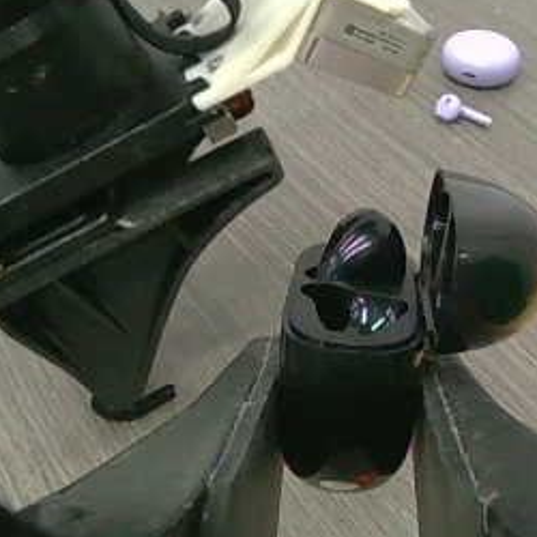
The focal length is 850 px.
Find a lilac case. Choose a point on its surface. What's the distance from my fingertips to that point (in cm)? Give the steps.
Where the fingertips would meet: at (347, 358), depth ≈ 14.9 cm
Lilac case: at (480, 59), depth ≈ 51.6 cm
Forward = object depth − fingertip depth = 51.6 − 14.9 = 36.7 cm
Right of the fingertips ≈ 7.5 cm
Down from the fingertips ≈ -13.9 cm
Total distance = √(forward² + right² + down²) = √(36.7² + 7.5² + (-13.9)²) = 40.0 cm
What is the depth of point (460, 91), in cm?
52.1
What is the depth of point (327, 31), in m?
0.242
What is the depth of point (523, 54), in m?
0.563
